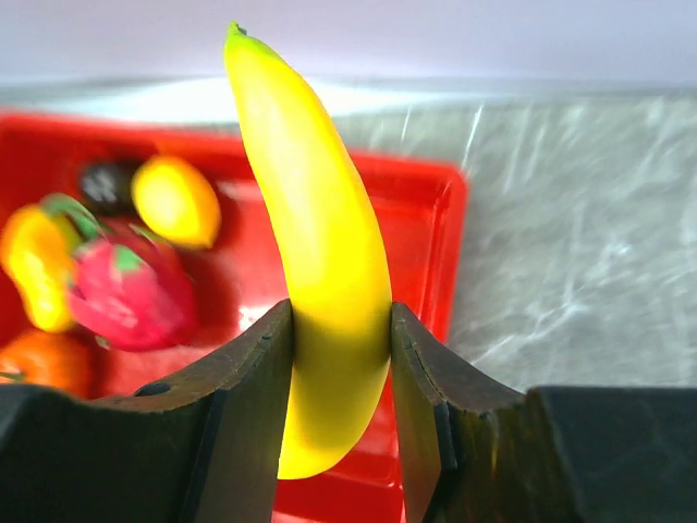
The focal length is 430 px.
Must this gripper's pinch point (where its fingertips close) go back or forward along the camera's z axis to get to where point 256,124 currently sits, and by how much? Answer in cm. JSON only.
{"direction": "back", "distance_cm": 2.5}

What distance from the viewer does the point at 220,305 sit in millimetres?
416

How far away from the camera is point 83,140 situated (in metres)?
0.382

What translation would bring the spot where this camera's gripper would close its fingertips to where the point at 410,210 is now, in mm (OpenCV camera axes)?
(56, -64, 258)

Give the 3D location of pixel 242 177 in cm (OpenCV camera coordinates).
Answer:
(-11.1, -8.0, 41.5)

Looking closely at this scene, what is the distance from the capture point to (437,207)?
394 millimetres

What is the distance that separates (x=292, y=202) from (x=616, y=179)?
0.378 metres

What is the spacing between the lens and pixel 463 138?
0.414 metres

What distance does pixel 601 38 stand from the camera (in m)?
0.344

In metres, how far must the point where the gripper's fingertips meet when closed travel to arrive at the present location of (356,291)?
0.022

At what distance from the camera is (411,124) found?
421 mm

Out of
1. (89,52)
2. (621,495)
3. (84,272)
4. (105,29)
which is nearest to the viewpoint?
(621,495)

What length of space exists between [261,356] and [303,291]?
3.6 cm

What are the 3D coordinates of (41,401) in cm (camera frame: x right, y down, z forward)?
(-2.7, 1.2, 3.6)

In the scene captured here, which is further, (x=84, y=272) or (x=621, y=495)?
(x=84, y=272)

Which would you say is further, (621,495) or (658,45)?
(658,45)

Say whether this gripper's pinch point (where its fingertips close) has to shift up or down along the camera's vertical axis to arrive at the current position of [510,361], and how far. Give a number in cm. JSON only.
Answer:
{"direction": "down", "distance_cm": 7.3}

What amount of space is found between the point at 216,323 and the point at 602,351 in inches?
14.04

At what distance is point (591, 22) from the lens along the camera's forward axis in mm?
327

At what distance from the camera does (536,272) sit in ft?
1.282

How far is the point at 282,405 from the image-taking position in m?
0.121

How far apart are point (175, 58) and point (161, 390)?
0.418m

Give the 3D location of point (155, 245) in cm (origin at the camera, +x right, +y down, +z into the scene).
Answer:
(-17.6, -1.2, 37.0)

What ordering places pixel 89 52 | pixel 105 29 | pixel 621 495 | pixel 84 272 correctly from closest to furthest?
pixel 621 495, pixel 84 272, pixel 105 29, pixel 89 52

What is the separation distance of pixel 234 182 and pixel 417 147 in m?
0.184

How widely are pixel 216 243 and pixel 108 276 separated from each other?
0.110 meters

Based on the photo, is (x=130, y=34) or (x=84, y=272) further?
(x=130, y=34)
